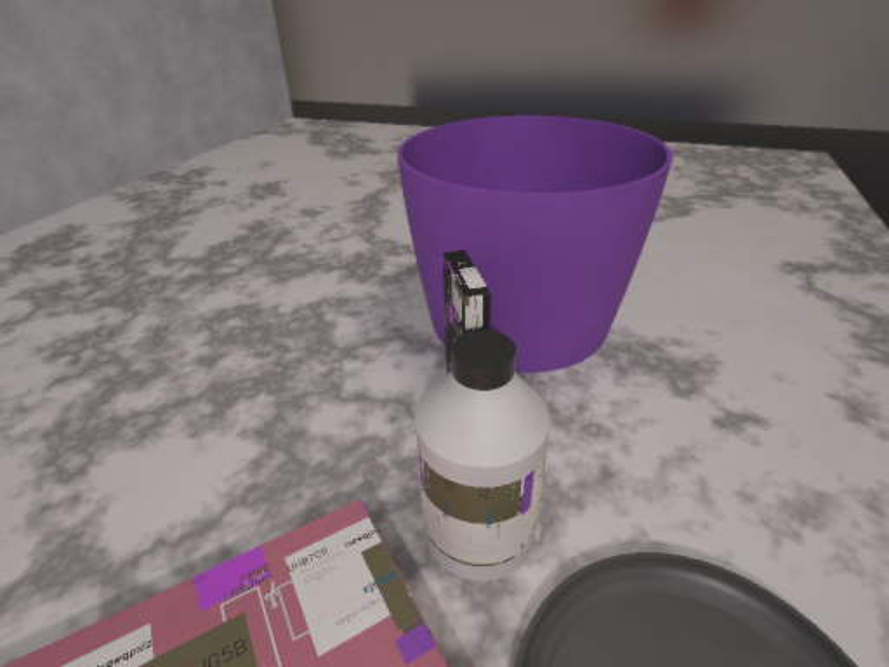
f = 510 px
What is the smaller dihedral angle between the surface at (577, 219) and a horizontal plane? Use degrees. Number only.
86
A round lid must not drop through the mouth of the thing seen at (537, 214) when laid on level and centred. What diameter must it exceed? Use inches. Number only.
8.2
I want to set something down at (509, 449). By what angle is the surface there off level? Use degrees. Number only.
52
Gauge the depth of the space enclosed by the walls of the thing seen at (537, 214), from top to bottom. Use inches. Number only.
6.4
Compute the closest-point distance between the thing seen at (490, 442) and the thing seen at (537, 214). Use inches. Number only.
4.0
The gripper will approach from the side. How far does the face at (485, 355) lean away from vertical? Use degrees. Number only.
90
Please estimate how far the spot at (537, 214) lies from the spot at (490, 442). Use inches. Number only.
6.5
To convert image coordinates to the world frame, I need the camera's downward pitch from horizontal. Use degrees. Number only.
36
